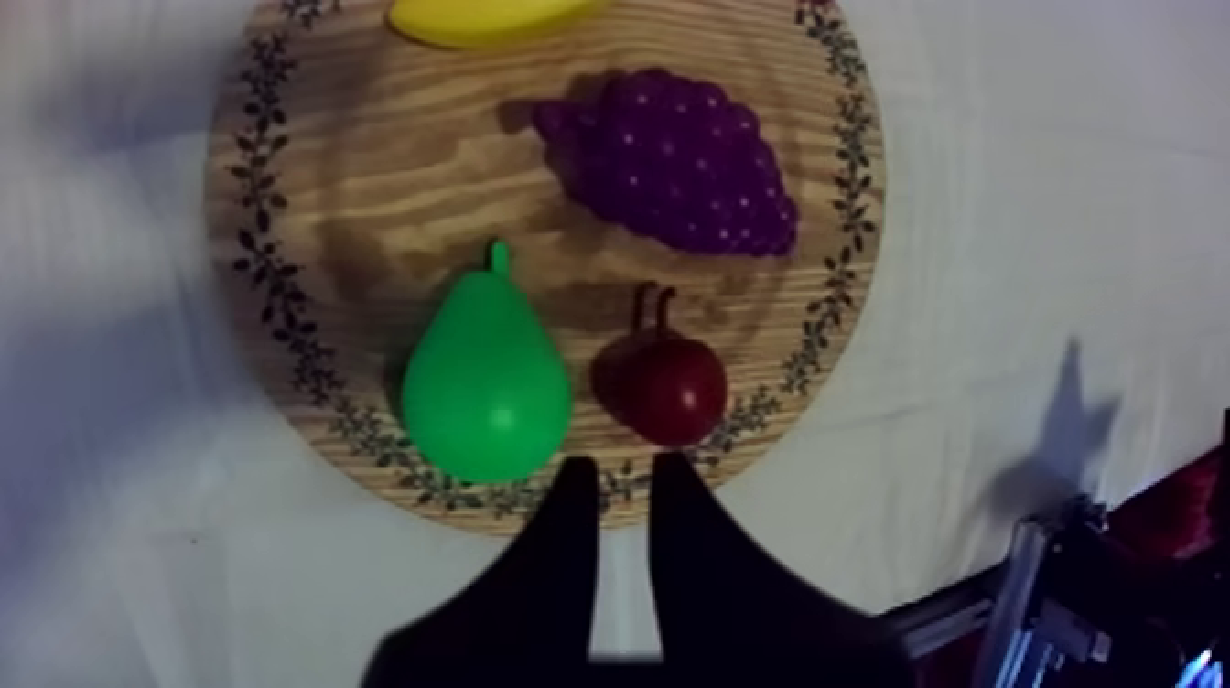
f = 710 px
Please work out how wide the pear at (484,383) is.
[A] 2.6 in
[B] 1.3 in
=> [A] 2.6 in
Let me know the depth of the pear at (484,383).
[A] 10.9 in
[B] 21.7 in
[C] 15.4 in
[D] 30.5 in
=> [A] 10.9 in
